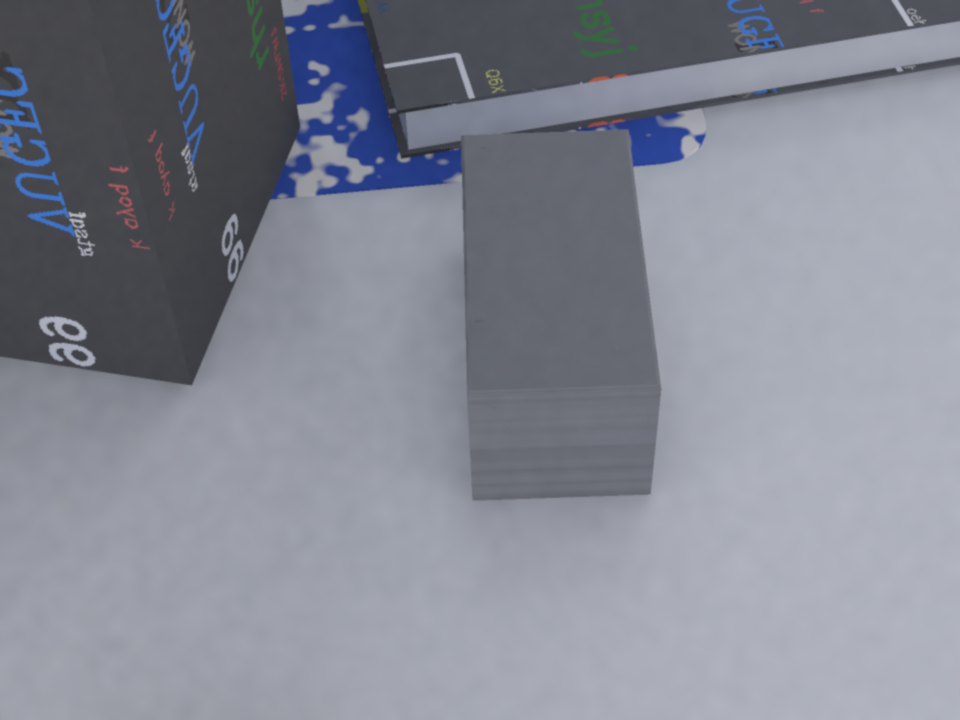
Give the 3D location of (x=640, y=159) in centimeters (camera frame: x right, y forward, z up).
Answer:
(3.5, 33.5, 4.3)

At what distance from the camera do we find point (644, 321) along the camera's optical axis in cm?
26.4

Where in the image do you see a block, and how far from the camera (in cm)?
(557, 318), 26.5 cm

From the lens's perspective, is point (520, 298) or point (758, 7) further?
point (758, 7)

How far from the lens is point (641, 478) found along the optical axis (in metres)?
0.275

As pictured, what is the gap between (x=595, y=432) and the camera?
0.264 metres

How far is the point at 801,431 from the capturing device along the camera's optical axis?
0.288 m

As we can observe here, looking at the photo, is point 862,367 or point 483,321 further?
point 862,367

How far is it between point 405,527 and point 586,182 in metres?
0.072

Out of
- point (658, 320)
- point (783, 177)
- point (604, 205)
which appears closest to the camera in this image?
point (604, 205)

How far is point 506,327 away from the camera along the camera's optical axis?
0.264 m

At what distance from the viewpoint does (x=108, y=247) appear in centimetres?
27.0

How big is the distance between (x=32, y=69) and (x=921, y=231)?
180 mm

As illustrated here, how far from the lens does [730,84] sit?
0.344m

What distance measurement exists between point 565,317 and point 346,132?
3.91 inches

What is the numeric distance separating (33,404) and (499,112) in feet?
0.380

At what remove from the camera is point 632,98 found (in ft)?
1.117

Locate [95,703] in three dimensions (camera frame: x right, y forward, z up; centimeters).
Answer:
(-6.4, 25.6, -5.7)
